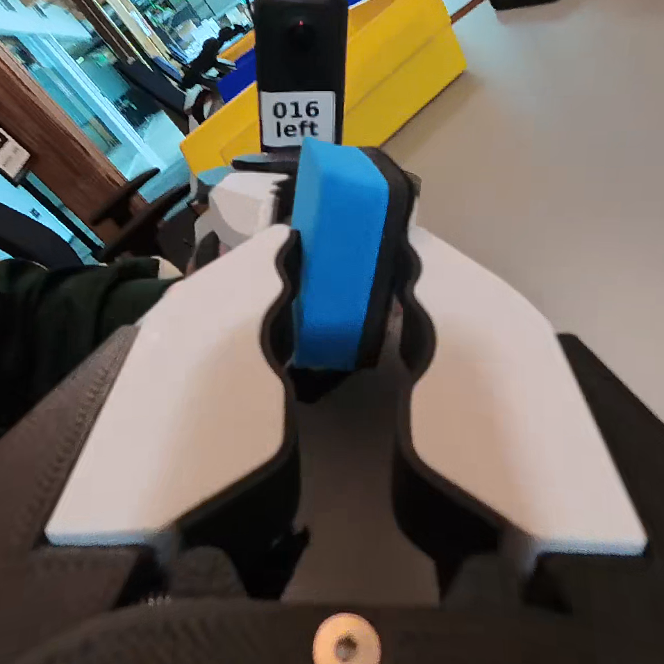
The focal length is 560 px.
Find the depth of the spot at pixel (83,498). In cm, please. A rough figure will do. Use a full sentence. From the lens, the spot at pixel (83,498) is about 7 centimetres away.
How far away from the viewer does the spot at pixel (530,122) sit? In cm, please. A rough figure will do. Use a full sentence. Measured from the camera, the spot at pixel (530,122) is 40 centimetres away.
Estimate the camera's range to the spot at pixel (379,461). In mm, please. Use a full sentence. From where the picture was taken, the spot at pixel (379,461) is about 264 millimetres away.
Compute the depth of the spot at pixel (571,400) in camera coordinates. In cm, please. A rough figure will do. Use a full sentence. From the lens, the spot at pixel (571,400) is about 8 centimetres away.
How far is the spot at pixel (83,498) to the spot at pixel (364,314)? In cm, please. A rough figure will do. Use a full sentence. The real-world distance between the spot at pixel (83,498) and the spot at pixel (364,314) is approximately 8 centimetres.
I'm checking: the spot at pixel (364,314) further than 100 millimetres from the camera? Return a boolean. true
